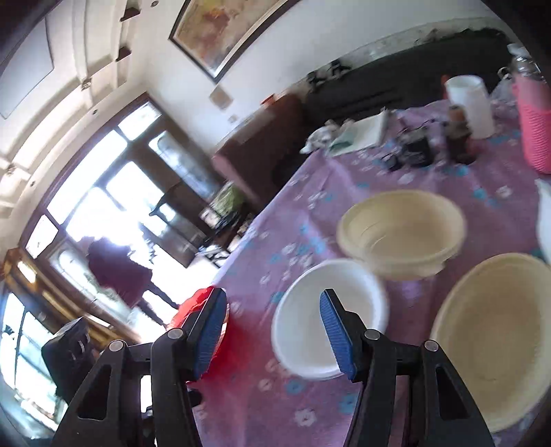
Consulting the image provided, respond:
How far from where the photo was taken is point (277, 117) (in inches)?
59.51

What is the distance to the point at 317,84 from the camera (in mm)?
1336

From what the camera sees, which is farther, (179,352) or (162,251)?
(162,251)

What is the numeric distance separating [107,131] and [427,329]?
3.859 metres

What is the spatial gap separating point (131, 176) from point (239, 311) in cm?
318.7

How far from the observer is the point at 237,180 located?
146.9 centimetres

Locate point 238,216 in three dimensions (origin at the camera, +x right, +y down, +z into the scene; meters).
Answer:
(-0.249, -0.152, 1.543)

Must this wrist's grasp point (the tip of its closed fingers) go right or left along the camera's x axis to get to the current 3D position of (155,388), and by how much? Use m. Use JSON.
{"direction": "left", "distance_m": 0.036}

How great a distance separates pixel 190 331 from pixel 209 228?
67.19 inches

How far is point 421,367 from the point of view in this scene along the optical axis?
0.170 ft

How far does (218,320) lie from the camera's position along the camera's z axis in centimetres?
9.8

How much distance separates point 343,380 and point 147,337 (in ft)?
9.798

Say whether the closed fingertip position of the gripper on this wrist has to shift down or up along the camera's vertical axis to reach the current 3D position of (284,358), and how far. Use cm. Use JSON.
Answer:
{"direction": "down", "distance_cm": 9.3}

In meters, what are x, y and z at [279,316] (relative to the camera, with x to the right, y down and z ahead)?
(0.009, 0.094, 0.239)

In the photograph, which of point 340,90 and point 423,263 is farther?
point 340,90

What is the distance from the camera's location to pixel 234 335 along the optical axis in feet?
1.079

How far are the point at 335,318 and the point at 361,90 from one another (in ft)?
5.061

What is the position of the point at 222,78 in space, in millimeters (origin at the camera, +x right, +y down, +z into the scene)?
(-562, -1803, 1850)

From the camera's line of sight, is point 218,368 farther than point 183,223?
No

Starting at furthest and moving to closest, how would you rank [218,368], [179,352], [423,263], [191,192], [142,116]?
1. [142,116]
2. [191,192]
3. [218,368]
4. [423,263]
5. [179,352]

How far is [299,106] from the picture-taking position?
1636mm

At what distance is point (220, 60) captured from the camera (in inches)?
63.28

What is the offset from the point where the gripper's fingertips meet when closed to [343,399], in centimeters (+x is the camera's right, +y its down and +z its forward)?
(7.3, 13.0, 3.1)

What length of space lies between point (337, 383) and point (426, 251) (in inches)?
7.21

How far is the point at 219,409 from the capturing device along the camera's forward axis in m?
0.226

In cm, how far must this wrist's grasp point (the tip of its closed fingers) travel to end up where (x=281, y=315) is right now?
12.5

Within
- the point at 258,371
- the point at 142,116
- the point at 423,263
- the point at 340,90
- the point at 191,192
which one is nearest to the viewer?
the point at 423,263
